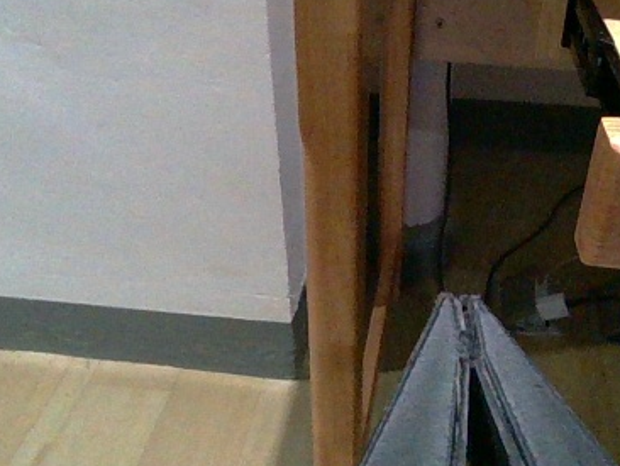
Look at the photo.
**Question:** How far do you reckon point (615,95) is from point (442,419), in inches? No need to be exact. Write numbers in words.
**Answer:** Nine inches

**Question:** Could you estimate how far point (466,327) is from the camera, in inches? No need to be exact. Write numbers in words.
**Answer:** Three inches

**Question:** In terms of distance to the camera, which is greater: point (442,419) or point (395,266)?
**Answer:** Point (395,266)

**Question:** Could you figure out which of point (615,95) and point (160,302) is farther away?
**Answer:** Point (160,302)

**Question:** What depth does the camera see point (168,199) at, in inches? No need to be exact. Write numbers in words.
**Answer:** Thirty-two inches

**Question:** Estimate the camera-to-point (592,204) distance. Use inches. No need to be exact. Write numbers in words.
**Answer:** Eight inches

